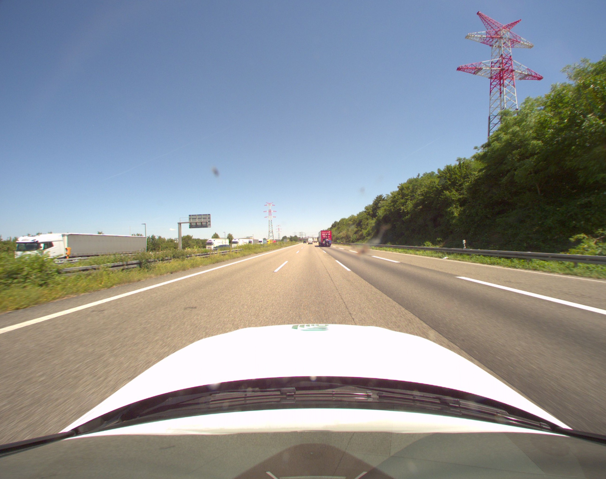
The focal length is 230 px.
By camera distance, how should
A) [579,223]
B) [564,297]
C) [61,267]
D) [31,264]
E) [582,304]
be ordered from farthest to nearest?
[579,223], [61,267], [31,264], [564,297], [582,304]

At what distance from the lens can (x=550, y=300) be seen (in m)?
5.23

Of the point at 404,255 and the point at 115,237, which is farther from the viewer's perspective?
the point at 115,237

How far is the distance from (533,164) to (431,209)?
15235 millimetres

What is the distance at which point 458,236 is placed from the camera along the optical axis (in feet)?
75.4

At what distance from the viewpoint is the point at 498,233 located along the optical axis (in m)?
18.5

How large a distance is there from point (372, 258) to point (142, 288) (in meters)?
14.8

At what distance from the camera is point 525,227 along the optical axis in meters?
16.0

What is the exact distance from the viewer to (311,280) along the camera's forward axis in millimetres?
8746

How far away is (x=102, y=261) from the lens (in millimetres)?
9155

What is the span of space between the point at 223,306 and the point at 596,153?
61.7ft

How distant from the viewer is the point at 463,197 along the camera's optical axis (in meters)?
23.9

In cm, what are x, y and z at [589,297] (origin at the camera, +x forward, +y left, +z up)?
(548, -682, -141)

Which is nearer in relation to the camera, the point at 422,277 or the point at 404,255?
the point at 422,277

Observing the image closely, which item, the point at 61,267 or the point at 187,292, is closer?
the point at 187,292

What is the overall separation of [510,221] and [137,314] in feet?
74.0

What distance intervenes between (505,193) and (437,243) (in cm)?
817

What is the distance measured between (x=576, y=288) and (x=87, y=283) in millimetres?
14834

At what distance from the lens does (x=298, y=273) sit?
34.6 ft

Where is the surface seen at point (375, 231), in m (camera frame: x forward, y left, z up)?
(49.05, -14.84, 1.35)

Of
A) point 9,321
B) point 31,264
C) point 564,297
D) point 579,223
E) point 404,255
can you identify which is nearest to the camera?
point 9,321

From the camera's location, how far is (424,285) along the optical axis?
7.28 metres

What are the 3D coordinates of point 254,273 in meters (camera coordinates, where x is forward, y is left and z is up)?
(10.89, 2.53, -1.67)
